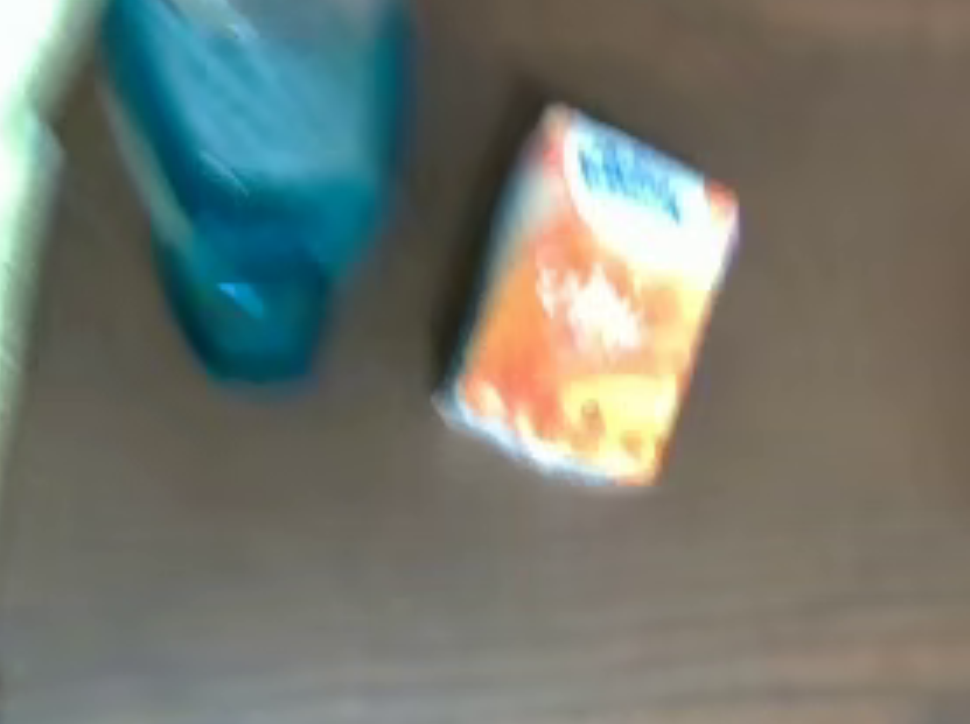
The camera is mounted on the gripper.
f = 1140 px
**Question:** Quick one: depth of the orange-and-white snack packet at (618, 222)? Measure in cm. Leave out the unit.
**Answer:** 27.0

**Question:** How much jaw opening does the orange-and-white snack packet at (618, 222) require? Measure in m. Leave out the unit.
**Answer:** 0.053

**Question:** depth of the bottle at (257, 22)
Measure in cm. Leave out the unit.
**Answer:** 14.2

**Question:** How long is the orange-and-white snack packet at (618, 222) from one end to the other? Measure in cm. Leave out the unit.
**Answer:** 8.1

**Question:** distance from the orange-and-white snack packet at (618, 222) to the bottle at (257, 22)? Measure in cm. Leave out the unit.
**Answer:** 13.8

